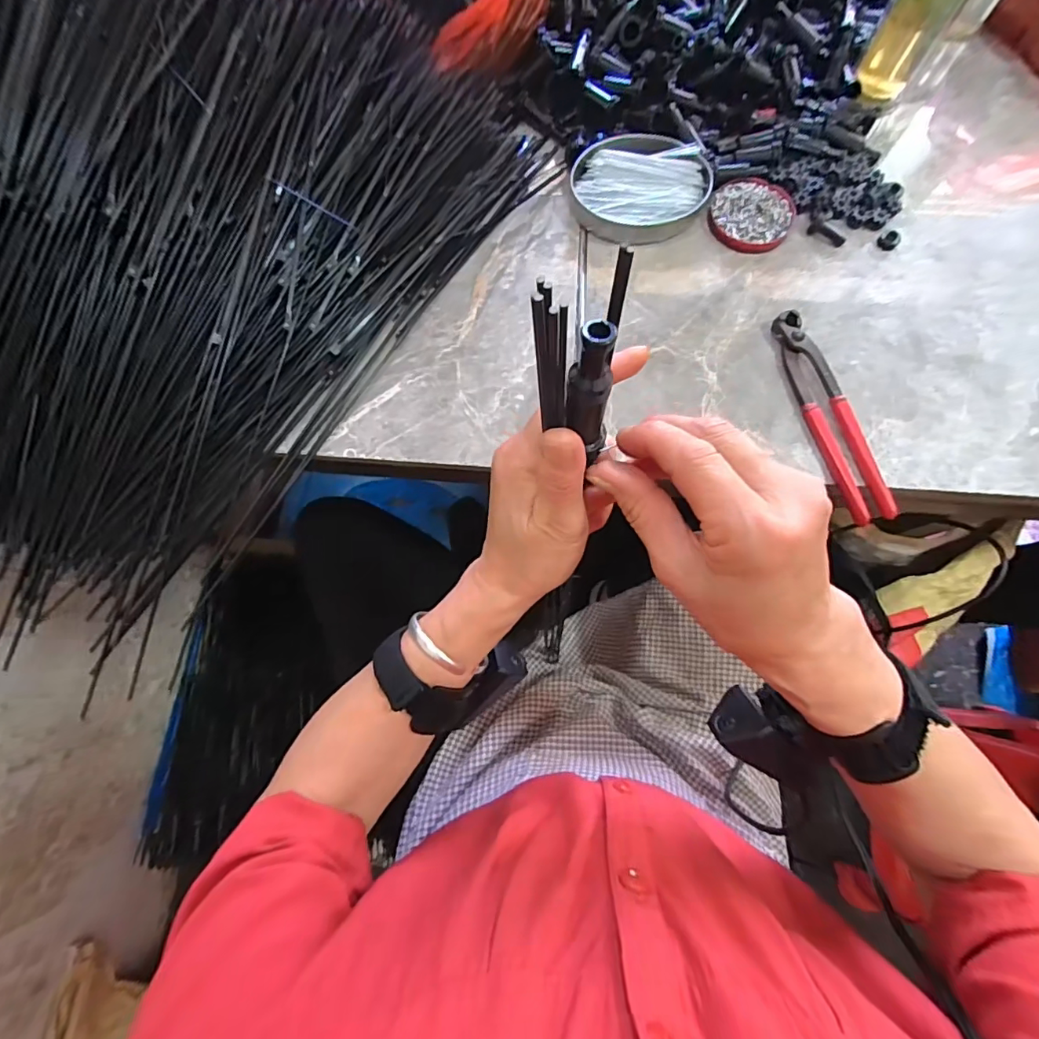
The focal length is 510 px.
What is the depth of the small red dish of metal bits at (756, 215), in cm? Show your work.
Edge pixels: (707, 215), (795, 215)
Actual size ≈ 9.0 cm
Size in the image = 795 - 707 = 88 px
Distance = focal length × actual size / size in the image = 510 × 9.0 / 88 = 52.2 cm
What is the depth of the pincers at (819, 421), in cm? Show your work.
Edge pixels: (782, 312), (880, 518)
Actual size ≈ 20.2 cm
Size in the image = √((880 - 782)² + (518 - 312)²) = 228 px
Distance = focal length × actual size / size in the image = 510 × 20.2 / 228 = 45.2 cm
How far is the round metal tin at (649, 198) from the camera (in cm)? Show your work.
Edge pixels: (569, 190), (713, 190)
Actual size ≈ 14.6 cm
Size in the image = 713 - 569 = 144 px
Distance = focal length × actual size / size in the image = 510 × 14.6 / 144 = 51.7 cm
